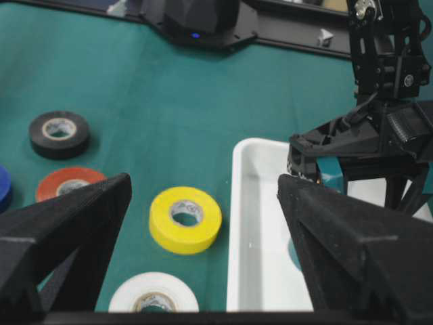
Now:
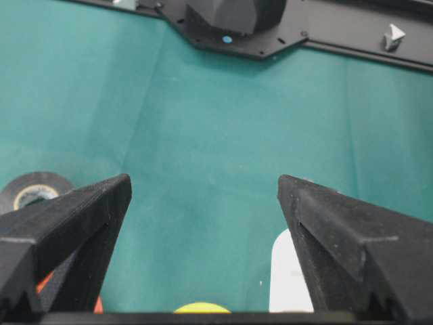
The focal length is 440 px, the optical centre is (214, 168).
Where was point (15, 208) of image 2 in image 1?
[44, 134]
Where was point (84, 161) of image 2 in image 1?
[91, 111]
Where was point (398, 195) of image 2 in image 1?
hidden
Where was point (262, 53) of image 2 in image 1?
[222, 44]
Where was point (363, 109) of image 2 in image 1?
[301, 82]
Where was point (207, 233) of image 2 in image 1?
[185, 155]
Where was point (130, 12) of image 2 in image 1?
[120, 18]
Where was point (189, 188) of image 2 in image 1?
[171, 128]
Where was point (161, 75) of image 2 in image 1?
[146, 60]
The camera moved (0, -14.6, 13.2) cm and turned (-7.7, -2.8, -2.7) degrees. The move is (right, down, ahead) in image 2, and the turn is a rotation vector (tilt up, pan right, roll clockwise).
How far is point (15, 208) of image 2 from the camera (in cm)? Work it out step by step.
Same point in image 1: (44, 134)
Lens distortion: small
Corrected for the turn = (44, 134) rotated by (7.7, 2.8, 2.7) degrees = (68, 67)
Parallax in y = 67 − 208 = -141 px
Pixels from centre = 67 − 168 = -101 px
Depth = (focal length × move down − pixels from centre × move ahead) ÷ parallax = (440 × (-14.6) − (-101) × 13.2) ÷ (-141) = (-6424 − (-1333.2)) ÷ (-141) = -5090.8 ÷ (-141) = 36.1 cm
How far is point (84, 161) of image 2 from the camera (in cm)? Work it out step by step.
Same point in image 1: (91, 111)
Lens distortion: small
Corrected for the turn = (91, 111) rotated by (7.7, 2.8, 2.7) degrees = (115, 45)
Parallax in y = 45 − 161 = -116 px
Pixels from centre = 45 − 168 = -123 px
Depth = (focal length × move down − pixels from centre × move ahead) ÷ parallax = (440 × (-14.6) − (-123) × 13.2) ÷ (-116) = (-6424 − (-1623.6)) ÷ (-116) = -4800.4 ÷ (-116) = 41.4 cm
